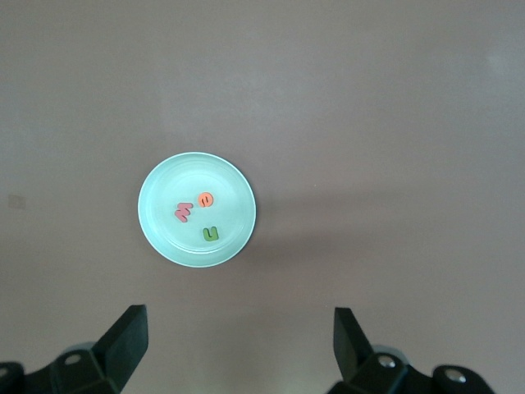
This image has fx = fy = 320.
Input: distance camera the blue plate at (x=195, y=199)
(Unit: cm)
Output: Somewhere near 55.0 centimeters.
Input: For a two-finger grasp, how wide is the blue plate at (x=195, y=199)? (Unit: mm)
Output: About 198 millimeters, judging by the image.
